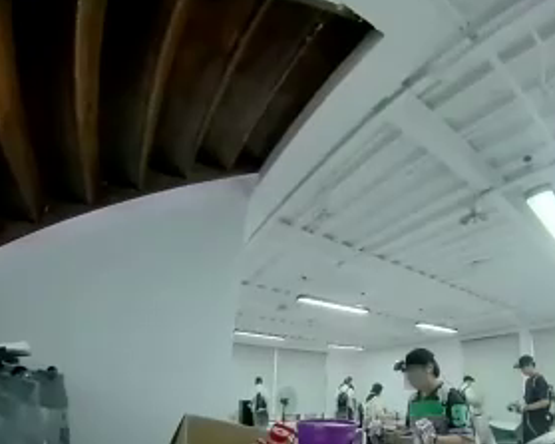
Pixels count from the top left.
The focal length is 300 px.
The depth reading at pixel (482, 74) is 4.4 feet.
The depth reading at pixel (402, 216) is 8.4 feet.
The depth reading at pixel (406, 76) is 4.1 feet.
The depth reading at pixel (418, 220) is 8.4 feet.
